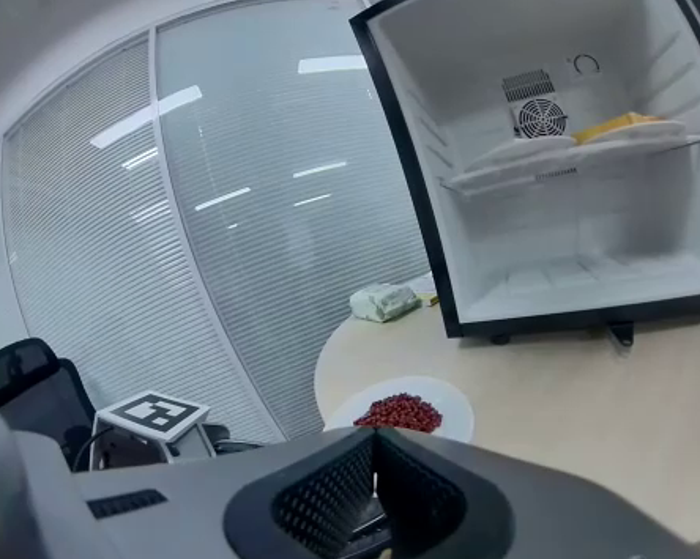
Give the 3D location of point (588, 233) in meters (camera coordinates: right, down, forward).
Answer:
(0.416, -0.098, 0.304)

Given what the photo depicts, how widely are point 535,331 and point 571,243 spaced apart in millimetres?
236

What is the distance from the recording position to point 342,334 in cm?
55.4

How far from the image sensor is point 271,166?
96.3cm

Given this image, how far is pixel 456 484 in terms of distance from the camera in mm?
49

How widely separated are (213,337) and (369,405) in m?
0.905

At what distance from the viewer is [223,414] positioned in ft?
3.068

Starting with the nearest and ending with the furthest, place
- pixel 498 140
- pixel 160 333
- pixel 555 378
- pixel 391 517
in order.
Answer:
pixel 391 517 < pixel 555 378 < pixel 498 140 < pixel 160 333

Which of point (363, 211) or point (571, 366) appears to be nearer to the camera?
point (571, 366)

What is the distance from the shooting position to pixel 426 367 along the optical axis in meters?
0.302

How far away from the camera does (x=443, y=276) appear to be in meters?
0.282

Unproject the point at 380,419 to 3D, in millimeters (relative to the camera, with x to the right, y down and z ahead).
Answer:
(30, 149, 226)

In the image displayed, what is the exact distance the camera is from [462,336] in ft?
0.941

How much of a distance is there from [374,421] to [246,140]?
3.689 feet

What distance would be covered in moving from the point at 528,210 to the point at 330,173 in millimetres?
828

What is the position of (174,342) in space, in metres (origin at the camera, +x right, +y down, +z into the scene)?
(-0.752, 0.242, 0.886)

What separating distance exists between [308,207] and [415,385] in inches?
35.13

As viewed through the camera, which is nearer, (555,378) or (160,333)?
(555,378)

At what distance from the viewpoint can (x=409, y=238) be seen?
3.556 feet

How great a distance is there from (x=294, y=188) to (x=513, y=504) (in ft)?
3.550

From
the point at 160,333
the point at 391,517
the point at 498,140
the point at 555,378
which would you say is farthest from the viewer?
the point at 160,333

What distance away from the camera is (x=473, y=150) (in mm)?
387

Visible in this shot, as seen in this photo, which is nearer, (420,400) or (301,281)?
(420,400)
